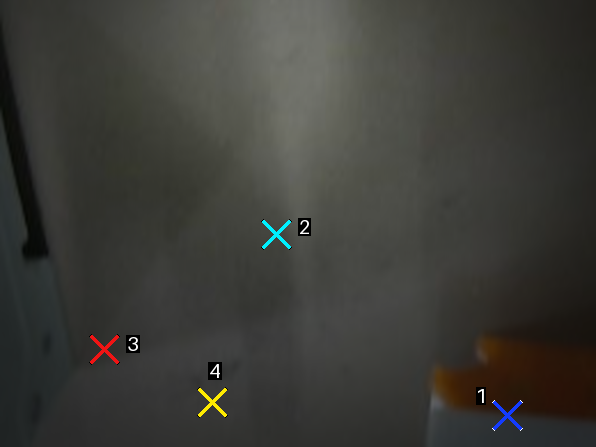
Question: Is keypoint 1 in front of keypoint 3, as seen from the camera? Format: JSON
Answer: {"estimate": true}

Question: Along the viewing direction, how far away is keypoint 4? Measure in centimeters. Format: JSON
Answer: {"estimate_cm": 18.0}

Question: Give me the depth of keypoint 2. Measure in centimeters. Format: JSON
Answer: {"estimate_cm": 16.5}

